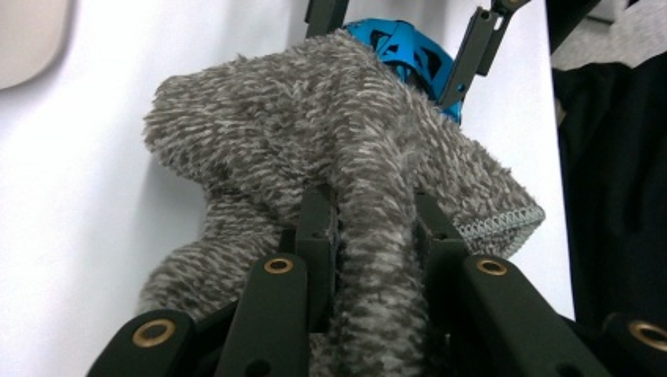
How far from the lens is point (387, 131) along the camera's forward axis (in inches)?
3.36

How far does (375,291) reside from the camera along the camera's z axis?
69 millimetres

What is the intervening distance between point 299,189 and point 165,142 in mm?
41

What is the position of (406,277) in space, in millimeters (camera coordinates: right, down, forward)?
(15, 19, 72)

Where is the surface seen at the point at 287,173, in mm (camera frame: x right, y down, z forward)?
(-13, -4, 94)

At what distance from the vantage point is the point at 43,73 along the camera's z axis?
0.520 feet

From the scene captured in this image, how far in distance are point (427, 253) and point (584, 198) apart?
25.0 cm

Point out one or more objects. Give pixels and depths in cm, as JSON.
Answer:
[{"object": "cloth", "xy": [315, 142], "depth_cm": 9.1}]

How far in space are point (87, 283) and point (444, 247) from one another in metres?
0.146

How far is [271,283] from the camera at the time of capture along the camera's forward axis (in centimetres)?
6.5

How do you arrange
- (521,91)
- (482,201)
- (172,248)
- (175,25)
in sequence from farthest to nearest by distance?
(521,91)
(175,25)
(172,248)
(482,201)

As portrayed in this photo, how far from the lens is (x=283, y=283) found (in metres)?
0.065

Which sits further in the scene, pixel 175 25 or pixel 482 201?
pixel 175 25

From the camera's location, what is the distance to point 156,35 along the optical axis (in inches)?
6.79

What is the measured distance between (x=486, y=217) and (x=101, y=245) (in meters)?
0.152

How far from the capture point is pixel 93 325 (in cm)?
13.8

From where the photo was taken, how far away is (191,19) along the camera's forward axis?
17.8 cm

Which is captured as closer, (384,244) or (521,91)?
(384,244)
